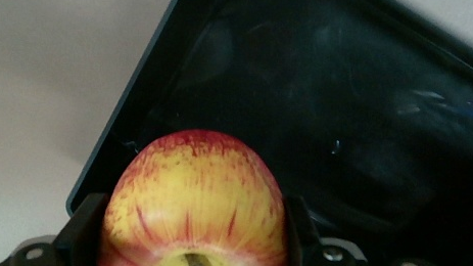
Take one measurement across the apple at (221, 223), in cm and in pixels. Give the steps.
Real size ≈ 6.3 cm
Endpoints: (102, 223), (286, 223)
Size in the image = 286 - 102 = 184 px
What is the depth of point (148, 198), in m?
0.127
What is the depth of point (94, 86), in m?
0.365
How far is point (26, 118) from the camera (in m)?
0.383
